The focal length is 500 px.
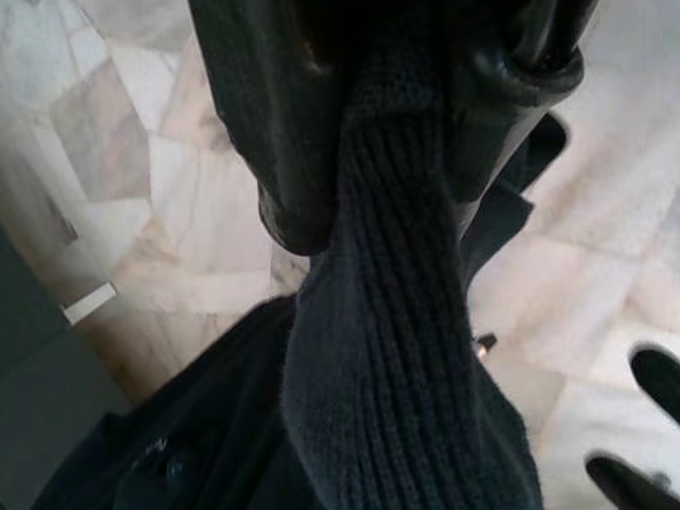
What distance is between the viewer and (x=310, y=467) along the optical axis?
6.5 cm

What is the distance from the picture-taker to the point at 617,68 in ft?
2.361

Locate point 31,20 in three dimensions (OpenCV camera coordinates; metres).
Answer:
(-0.616, -0.466, 1.012)

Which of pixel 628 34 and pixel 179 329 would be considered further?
pixel 179 329

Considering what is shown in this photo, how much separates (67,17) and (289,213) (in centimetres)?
113.8

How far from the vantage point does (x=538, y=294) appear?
904 mm

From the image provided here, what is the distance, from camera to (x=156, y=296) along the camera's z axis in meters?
1.231

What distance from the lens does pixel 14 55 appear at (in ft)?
3.478

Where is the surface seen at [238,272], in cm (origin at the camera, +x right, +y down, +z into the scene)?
(-22.4, 4.0, 110.6)

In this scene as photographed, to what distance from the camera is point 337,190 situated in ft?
0.223

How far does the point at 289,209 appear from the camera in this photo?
7.2 centimetres

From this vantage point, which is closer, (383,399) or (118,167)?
(383,399)

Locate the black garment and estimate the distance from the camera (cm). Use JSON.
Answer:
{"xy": [414, 396], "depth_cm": 5.7}

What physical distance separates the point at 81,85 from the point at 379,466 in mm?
1176

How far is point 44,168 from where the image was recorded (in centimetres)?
117.4

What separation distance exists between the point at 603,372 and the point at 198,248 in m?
0.857

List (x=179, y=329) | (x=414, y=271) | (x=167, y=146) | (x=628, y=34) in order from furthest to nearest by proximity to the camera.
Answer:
1. (x=179, y=329)
2. (x=167, y=146)
3. (x=628, y=34)
4. (x=414, y=271)

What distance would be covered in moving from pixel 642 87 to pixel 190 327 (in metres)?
1.038
